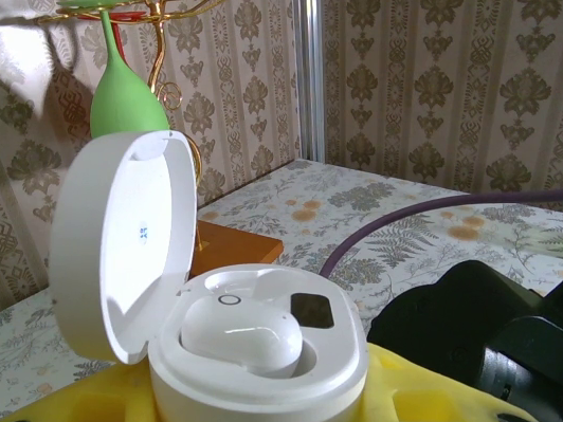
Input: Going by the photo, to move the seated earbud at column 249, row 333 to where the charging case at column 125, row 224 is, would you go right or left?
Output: left
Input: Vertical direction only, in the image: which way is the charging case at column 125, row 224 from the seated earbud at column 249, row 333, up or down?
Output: up
